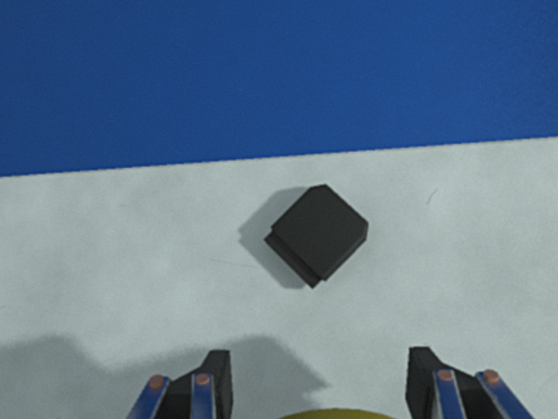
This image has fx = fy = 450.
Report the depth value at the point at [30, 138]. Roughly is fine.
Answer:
1038 millimetres
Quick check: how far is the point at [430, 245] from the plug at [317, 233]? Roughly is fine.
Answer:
51 millimetres
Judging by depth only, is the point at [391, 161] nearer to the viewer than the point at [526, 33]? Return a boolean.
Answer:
true
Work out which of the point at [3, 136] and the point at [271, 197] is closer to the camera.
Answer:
the point at [271, 197]
